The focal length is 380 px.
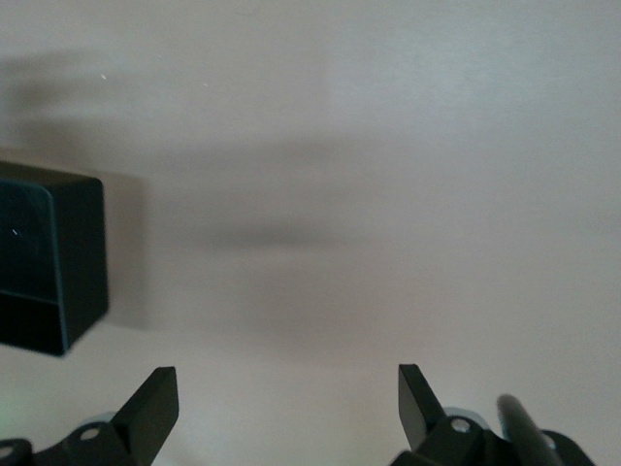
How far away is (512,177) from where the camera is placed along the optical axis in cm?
43.8

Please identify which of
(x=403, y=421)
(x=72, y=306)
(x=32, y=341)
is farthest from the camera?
(x=32, y=341)

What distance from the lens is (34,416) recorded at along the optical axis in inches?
28.67

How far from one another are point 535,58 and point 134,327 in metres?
0.664

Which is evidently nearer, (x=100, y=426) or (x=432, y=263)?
(x=100, y=426)

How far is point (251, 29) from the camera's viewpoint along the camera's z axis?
0.435m

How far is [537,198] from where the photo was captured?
441 mm

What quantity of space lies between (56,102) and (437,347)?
62.3 centimetres

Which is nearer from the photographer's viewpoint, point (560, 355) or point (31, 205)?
point (560, 355)

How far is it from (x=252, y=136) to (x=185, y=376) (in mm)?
415

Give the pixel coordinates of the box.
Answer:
[54,257]

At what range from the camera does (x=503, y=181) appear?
44.2 cm

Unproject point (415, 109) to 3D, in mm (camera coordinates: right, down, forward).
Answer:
(119, -145, 433)

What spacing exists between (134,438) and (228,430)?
61.1cm

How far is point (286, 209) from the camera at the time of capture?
0.500 m

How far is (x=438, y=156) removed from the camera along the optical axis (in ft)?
1.461

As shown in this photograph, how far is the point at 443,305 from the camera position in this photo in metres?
0.505

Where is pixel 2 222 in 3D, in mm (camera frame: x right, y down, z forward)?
(-476, -18, 570)
